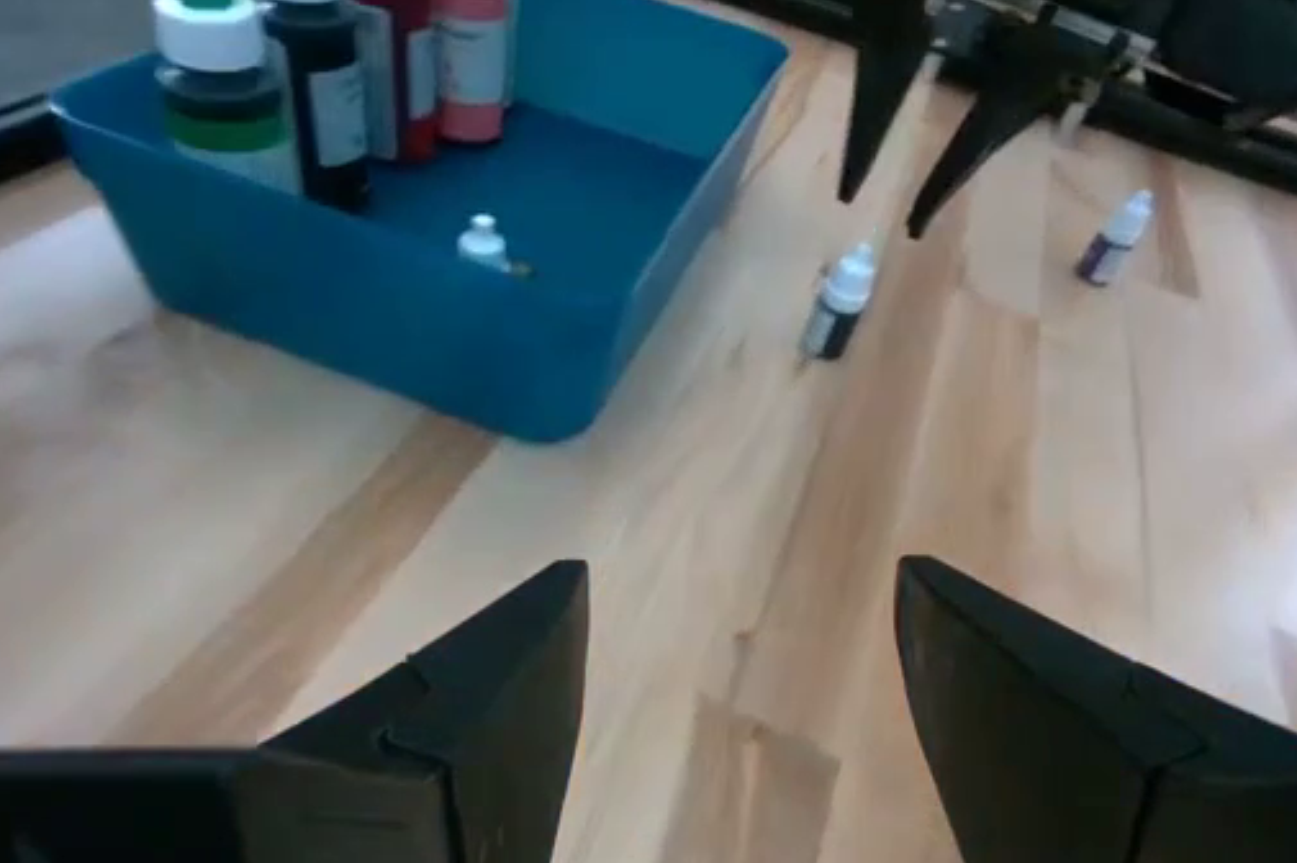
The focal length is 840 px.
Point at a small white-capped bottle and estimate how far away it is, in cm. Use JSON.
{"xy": [848, 288], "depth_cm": 32.2}
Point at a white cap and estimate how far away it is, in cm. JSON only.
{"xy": [209, 37], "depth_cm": 23.6}
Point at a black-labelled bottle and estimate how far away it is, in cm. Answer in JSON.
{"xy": [219, 86], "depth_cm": 24.5}
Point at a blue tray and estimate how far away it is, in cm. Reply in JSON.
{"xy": [602, 181], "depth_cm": 41.0}
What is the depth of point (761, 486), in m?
0.29
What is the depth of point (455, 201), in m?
0.37
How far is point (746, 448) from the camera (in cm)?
29.8
